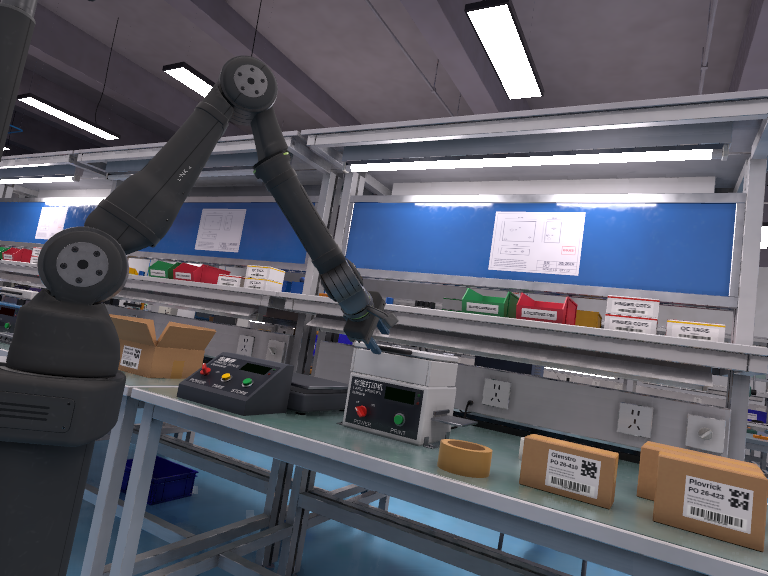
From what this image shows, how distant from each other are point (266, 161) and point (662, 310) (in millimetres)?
9240

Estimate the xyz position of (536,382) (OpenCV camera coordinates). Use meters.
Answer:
(0.477, 0.295, 1.553)

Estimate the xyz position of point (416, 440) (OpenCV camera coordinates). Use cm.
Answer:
(7.5, 35.4, 115.3)

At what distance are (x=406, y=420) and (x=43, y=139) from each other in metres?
12.540

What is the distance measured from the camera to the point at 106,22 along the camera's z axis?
21.190 ft

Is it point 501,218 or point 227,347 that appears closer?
point 501,218

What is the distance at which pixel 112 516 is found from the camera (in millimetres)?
1379

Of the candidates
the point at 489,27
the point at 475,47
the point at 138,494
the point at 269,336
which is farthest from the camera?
the point at 475,47

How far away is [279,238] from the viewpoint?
2217 mm

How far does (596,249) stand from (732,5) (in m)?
4.596

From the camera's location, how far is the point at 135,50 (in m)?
7.056

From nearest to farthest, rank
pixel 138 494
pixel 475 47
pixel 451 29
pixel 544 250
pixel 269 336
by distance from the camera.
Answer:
1. pixel 138 494
2. pixel 544 250
3. pixel 269 336
4. pixel 451 29
5. pixel 475 47

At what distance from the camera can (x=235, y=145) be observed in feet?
6.668

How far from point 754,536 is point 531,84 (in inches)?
136.25

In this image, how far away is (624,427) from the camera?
4.633ft

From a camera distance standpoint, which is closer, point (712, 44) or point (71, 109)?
point (712, 44)

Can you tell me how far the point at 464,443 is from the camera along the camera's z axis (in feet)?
3.391

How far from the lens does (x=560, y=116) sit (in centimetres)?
141.5

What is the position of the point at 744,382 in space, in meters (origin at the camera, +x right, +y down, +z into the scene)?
(0.968, 0.254, 1.334)

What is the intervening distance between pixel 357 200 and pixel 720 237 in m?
1.258

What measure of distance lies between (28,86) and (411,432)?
9.980 m

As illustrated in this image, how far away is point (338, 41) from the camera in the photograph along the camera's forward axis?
6.066 meters

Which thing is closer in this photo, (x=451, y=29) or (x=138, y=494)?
(x=138, y=494)
